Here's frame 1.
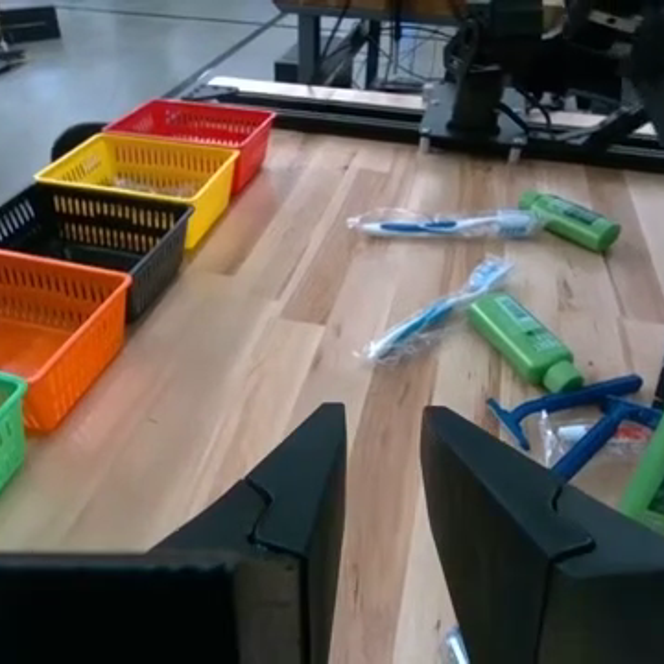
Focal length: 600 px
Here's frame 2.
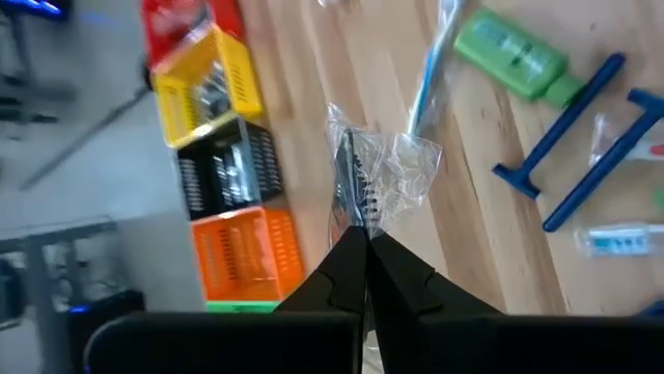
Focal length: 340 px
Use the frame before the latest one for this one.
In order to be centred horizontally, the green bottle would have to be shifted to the left.
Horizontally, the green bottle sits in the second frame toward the right.
